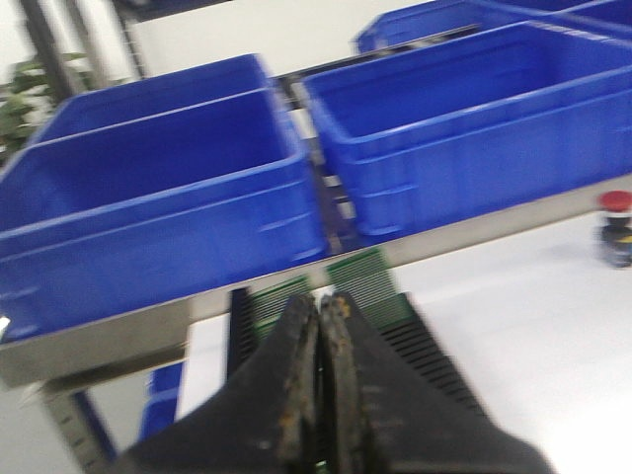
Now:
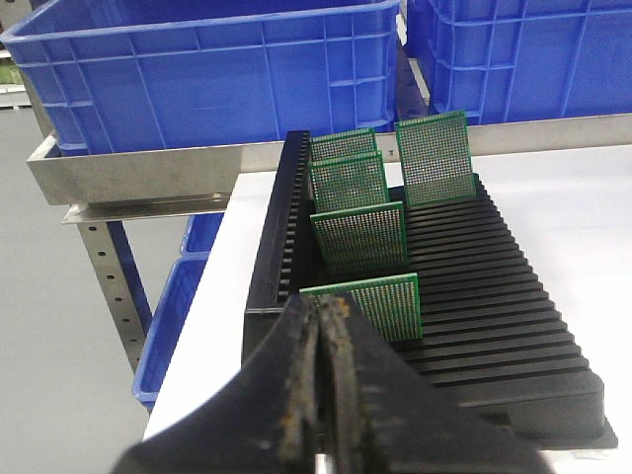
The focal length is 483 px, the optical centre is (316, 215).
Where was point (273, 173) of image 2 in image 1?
[223, 316]
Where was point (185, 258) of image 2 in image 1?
[154, 399]
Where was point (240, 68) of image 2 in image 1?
[176, 231]
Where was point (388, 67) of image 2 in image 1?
[310, 203]
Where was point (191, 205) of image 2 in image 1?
[150, 360]
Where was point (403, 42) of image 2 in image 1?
[324, 162]
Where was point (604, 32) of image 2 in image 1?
[483, 145]
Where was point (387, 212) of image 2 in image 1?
hidden
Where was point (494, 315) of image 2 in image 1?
hidden
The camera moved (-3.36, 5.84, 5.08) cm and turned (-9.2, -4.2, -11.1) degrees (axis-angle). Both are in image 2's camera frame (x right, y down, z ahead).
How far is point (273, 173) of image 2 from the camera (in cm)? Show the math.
In image 1: (223, 316)
Lens distortion: small
Corrected for the turn = (223, 316) rotated by (9.2, 4.2, 11.1) degrees = (251, 221)
Shift in y = 221 - 173 = 48 px
Pixels from centre = 221 - 215 = 6 px
Depth = (focal length * move down - pixels from centre * move ahead) / shift = (483 * 5.84 - 6 * 5.08) / 48 = (2820.72 - 30.48) / 48 = 2790.24 / 48 = 58.1 cm
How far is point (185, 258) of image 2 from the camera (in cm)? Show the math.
In image 1: (154, 399)
Lens distortion: small
Corrected for the turn = (154, 399) rotated by (9.2, 4.2, 11.1) degrees = (175, 283)
Shift in y = 283 - 258 = 25 px
Pixels from centre = 283 - 215 = 68 px
Depth = (focal length * move down - pixels from centre * move ahead) / shift = (483 * 5.84 - 68 * 5.08) / 25 = (2820.72 - 345.44) / 25 = 2475.28 / 25 = 99.0 cm
